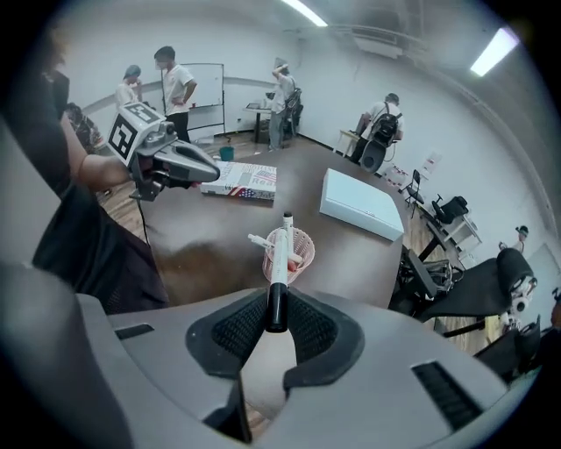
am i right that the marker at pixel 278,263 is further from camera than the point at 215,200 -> no
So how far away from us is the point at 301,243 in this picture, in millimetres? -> about 251 mm
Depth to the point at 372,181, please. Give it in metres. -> about 0.726 m
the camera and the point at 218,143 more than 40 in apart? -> yes
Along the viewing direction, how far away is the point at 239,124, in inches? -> about 113.6 in
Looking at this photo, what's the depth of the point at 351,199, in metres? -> about 0.420 m
